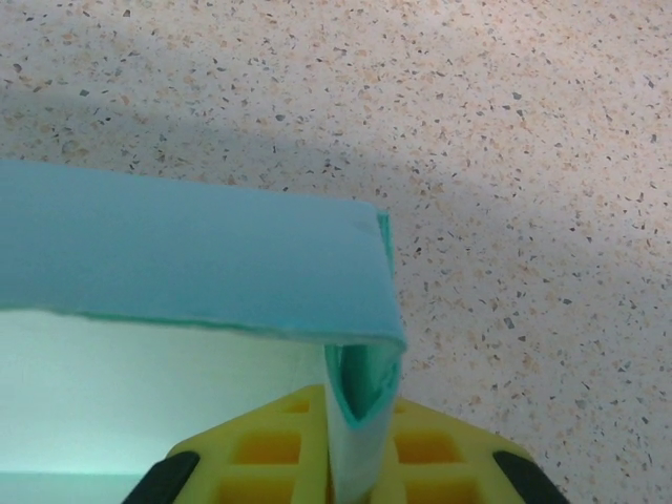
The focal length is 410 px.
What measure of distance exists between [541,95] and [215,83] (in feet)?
0.48

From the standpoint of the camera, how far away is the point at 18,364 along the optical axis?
107mm

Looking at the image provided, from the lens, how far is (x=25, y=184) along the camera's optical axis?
0.07 meters

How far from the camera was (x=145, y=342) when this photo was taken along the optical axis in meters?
0.10

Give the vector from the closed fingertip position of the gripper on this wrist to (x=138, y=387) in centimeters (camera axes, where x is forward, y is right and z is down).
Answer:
(2.0, -5.7, 0.2)

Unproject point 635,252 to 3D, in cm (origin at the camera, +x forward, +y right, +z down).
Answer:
(17.7, 13.0, -0.2)

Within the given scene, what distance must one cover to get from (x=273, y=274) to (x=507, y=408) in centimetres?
12.7

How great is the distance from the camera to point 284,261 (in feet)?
0.20

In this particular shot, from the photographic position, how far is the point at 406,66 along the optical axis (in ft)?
0.60

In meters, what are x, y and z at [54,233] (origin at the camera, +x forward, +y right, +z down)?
(0.061, -0.042, -0.003)

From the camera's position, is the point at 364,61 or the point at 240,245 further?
the point at 364,61

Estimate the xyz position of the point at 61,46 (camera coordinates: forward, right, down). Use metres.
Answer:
(0.159, -0.108, -0.082)

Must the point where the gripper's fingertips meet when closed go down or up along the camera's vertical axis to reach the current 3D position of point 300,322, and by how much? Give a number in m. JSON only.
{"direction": "up", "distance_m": 0.026}

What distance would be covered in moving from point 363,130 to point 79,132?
109mm

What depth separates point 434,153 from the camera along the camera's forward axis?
6.83 inches

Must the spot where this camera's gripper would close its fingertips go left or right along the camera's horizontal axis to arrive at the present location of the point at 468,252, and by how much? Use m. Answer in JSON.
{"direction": "right", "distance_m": 0.051}

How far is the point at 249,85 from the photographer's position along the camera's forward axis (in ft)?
0.55

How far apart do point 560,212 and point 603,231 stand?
0.070ft

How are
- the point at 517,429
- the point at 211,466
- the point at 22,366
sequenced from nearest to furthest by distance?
1. the point at 211,466
2. the point at 22,366
3. the point at 517,429

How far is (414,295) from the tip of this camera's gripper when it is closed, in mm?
71

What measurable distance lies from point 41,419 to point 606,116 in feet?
0.83

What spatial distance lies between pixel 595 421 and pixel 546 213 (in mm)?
84

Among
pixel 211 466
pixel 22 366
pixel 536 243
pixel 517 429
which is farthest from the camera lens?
pixel 536 243

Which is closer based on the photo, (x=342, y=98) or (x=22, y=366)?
(x=22, y=366)

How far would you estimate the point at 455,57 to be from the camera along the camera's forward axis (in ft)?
0.62

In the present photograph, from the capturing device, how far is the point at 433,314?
0.508 ft

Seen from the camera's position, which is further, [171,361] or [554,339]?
[554,339]
